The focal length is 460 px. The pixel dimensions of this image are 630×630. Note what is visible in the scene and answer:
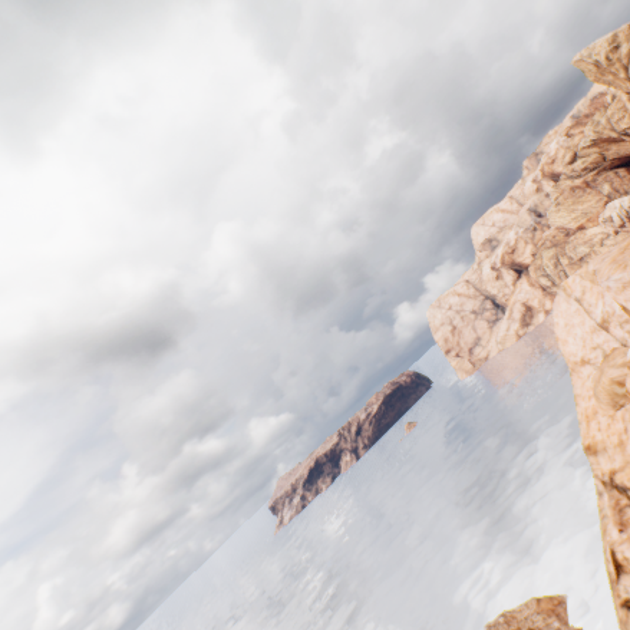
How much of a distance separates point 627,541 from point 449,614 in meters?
26.4

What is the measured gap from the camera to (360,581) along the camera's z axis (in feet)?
277

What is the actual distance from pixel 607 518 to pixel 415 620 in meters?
32.2

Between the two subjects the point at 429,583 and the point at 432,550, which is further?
the point at 432,550

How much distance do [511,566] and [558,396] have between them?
126ft

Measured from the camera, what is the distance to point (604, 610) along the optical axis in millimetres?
37645

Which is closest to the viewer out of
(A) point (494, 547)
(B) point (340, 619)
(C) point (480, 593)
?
(C) point (480, 593)

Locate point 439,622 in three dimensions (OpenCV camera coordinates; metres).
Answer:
(13.91, 33.49, 54.69)

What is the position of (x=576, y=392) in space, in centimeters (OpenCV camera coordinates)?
(2253, 635, 4036)

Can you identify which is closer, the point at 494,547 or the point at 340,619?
the point at 494,547

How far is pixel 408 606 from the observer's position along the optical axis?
63.6 m

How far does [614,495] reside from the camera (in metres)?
37.9

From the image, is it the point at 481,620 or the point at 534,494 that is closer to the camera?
the point at 481,620

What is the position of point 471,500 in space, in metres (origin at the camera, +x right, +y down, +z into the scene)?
(24.59, 28.32, 75.27)

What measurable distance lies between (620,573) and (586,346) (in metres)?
16.2

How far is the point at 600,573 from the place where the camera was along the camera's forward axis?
4103 cm

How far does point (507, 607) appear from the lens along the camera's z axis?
47279 millimetres

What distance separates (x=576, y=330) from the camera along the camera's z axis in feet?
125

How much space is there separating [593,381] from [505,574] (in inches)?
1035

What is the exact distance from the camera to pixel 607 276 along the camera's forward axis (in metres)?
30.5

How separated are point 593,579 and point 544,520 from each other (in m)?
13.3

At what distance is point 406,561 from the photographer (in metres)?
75.6

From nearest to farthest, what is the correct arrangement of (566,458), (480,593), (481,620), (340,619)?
(481,620), (480,593), (566,458), (340,619)
